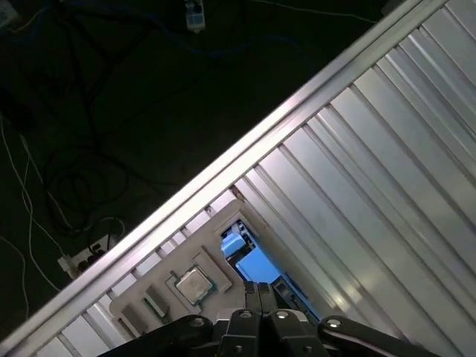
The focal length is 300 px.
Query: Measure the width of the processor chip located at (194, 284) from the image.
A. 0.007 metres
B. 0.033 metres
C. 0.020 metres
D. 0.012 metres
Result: B
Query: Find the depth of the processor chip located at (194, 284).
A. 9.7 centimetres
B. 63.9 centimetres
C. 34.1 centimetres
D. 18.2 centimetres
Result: C
